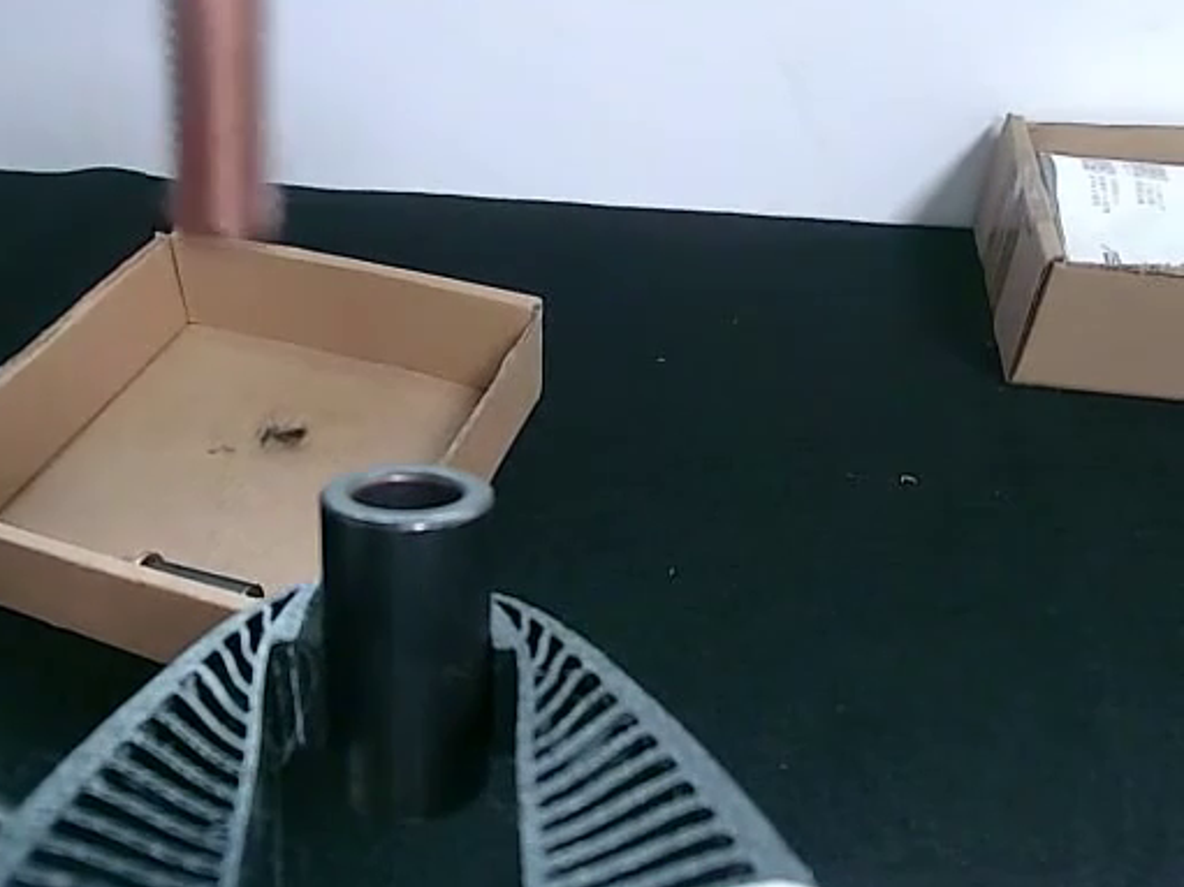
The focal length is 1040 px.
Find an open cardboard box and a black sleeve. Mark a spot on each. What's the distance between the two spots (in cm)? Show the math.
Open cardboard box: pixel (223, 443), depth ~ 37.5 cm
Black sleeve: pixel (402, 635), depth ~ 11.5 cm
Difference across the image ~ 8.4 cm
Depth difference = 37.5 - 11.5 = 26.0 cm
Straight-line distance = sqrt(difference across the image**2 + depth difference**2) = sqrt(8.4**2 + 26.0**2) = 27.3 cm
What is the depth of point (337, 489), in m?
0.12
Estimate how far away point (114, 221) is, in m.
0.50
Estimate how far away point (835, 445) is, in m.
0.36
